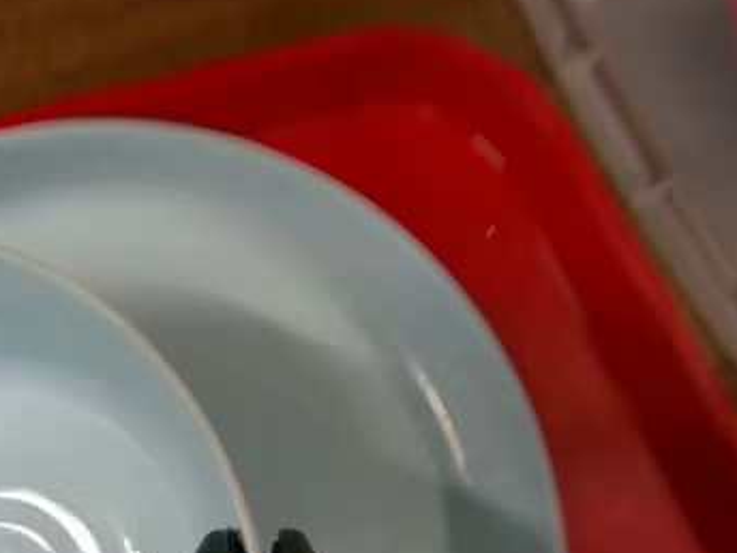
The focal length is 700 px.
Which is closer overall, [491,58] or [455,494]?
[455,494]

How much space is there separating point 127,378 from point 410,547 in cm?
7.4

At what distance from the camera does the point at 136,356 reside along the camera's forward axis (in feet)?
0.431

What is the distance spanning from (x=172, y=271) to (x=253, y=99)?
54 mm

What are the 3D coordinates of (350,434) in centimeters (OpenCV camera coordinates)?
(-0.5, 3.7, 16.3)

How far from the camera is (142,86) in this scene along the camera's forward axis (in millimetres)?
173

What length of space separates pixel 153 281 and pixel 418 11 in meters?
0.124

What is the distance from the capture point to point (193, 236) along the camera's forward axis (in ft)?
0.546

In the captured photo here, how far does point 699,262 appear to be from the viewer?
20.9 centimetres

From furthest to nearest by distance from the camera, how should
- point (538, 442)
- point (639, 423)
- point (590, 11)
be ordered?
point (590, 11) > point (639, 423) > point (538, 442)

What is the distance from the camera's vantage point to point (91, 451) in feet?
0.443

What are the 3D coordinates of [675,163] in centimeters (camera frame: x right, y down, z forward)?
(8.8, -3.2, 21.9)

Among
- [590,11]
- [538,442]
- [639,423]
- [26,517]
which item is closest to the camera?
[26,517]

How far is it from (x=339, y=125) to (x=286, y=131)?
1.6 cm

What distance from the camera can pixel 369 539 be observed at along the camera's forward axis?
155 mm

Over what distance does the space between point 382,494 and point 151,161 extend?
3.74 inches

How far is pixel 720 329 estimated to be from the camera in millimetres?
205

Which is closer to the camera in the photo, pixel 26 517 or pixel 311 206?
pixel 26 517

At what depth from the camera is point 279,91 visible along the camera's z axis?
18.9 centimetres

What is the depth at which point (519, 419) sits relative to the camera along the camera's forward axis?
0.527 feet

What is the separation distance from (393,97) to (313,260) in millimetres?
62

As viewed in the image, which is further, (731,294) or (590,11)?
(590,11)

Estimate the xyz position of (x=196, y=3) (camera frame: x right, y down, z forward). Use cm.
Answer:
(-5.2, -8.1, 20.6)
